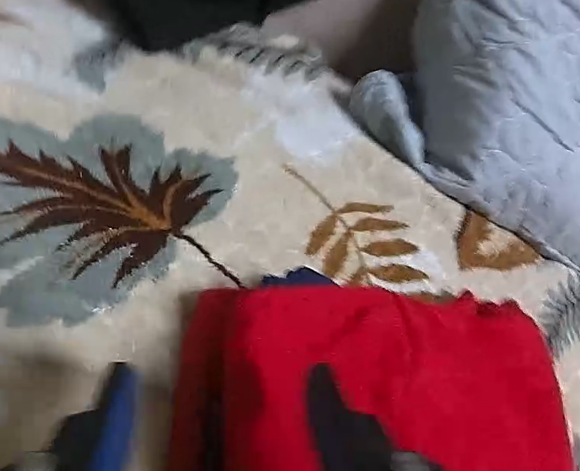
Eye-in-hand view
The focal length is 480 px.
What distance separates the surface at (491, 10) from the surface at (162, 362)? Reply in plain English.
=> Best guess: 342 mm.
What distance separates the surface at (338, 3) from the surface at (28, 1)? Reply in plain English.
=> Best guess: 274 mm.
What distance separates the surface at (524, 245) from the surface at (564, 142)? Reply in plain English.
=> Best guess: 102 mm.
How far does the surface at (491, 10) lie from the point of view of this shot? Reply in plain English.
=> I'd say 319 mm.
